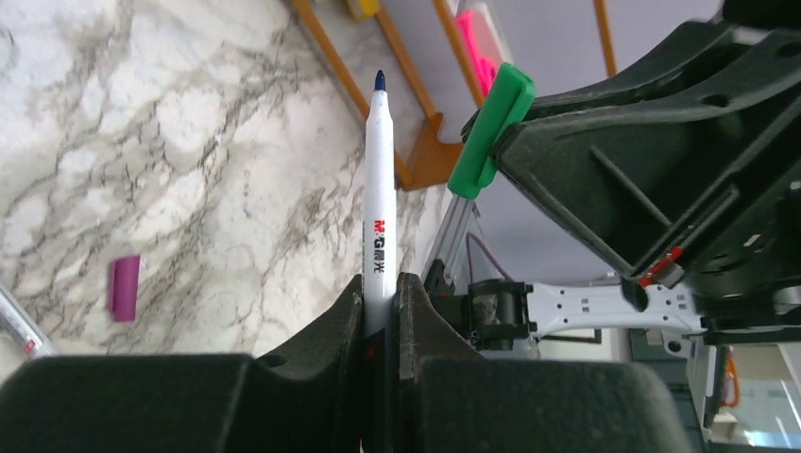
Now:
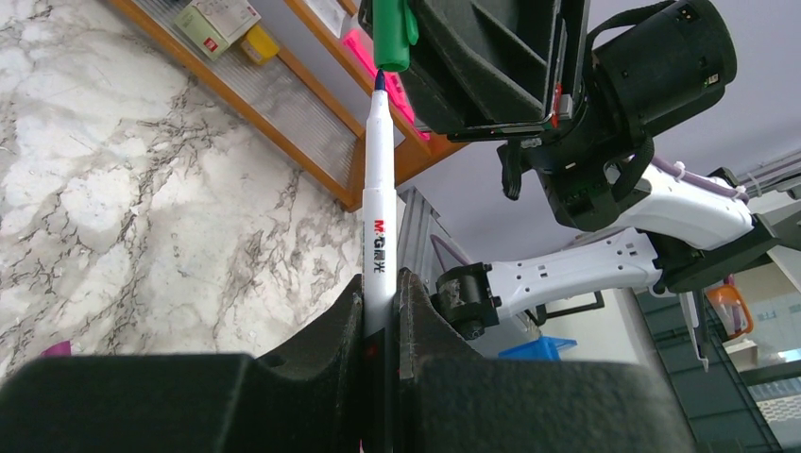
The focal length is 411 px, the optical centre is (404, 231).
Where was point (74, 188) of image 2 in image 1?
[170, 101]
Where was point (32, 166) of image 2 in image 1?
[138, 69]
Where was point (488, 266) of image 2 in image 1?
[530, 287]
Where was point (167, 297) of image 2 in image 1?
[229, 234]
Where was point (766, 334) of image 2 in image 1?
[744, 412]
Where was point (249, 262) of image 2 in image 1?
[307, 218]
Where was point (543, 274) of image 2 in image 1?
[585, 308]
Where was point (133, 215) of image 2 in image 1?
[216, 143]
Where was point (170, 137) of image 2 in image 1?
[263, 72]
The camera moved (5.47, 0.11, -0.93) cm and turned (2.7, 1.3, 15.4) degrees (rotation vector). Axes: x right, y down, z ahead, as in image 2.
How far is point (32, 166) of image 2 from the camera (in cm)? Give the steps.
Same point in image 1: (138, 69)
Lens distortion: small
With the camera's turn undone = (138, 69) rotated by (-2.7, -1.3, -15.4) degrees = (97, 166)
Disparity in x = 97 − 32 = 65 px
Pixels from centre = 97 − 404 = -307 px
Depth = (focal length × move right − pixels from centre × move ahead) / disparity = (411 × 5.47 − (-307) × (-0.93)) / 65 = (2248.17 − 285.51) / 65 = 1962.66 / 65 = 30.2 cm
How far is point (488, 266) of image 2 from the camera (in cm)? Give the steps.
Same point in image 1: (530, 287)
Lens distortion: small
With the camera's turn undone = (530, 287) rotated by (-2.7, -1.3, -15.4) degrees = (534, 272)
Disparity in x = 534 − 488 = 46 px
Pixels from centre = 534 − 404 = 130 px
Depth = (focal length × move right − pixels from centre × move ahead) / disparity = (411 × 5.47 − 130 × (-0.93)) / 46 = (2248.17 − (-120.9)) / 46 = 2369.07 / 46 = 51.5 cm
